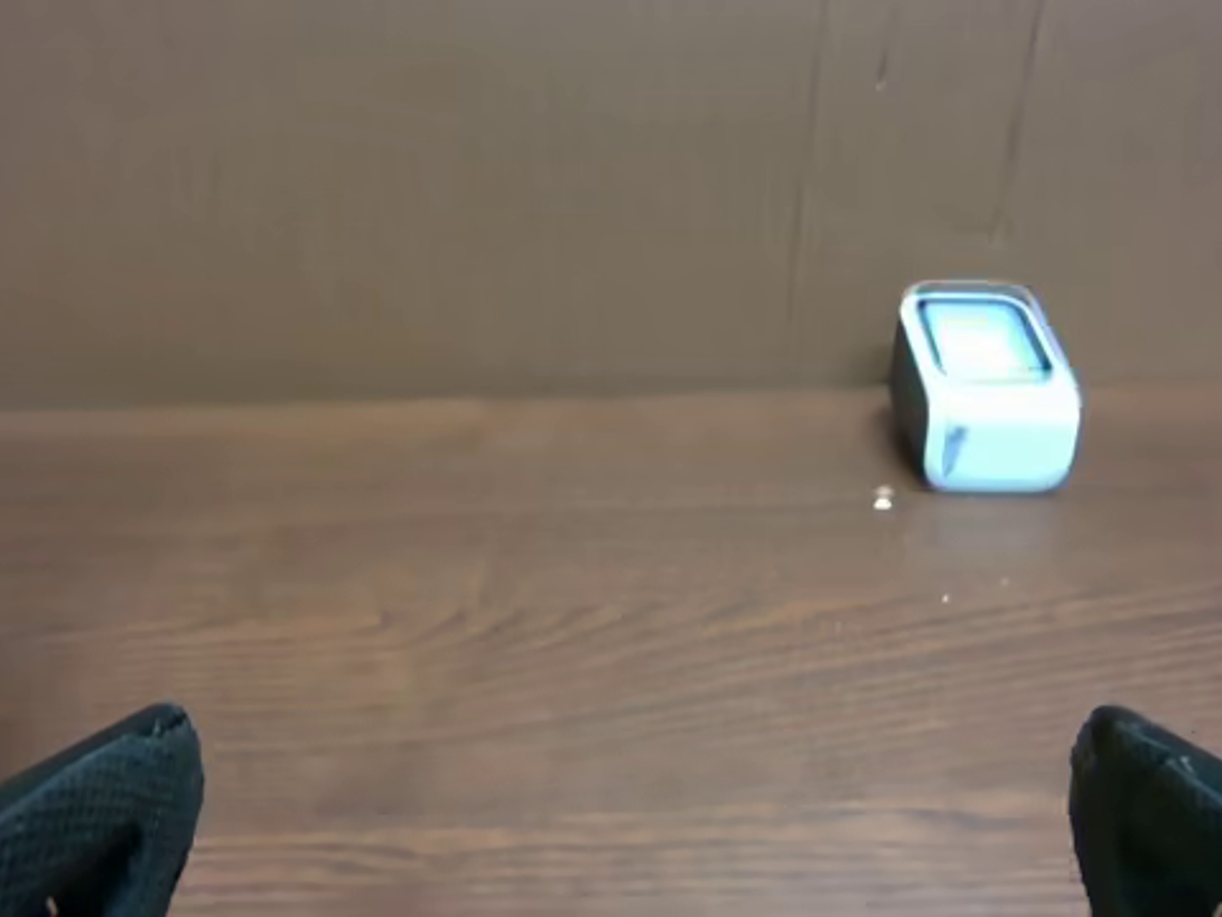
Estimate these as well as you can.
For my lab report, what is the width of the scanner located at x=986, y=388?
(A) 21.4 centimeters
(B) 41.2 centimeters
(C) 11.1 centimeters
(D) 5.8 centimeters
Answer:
C
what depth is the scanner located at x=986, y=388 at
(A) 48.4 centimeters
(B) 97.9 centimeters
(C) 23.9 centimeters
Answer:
A
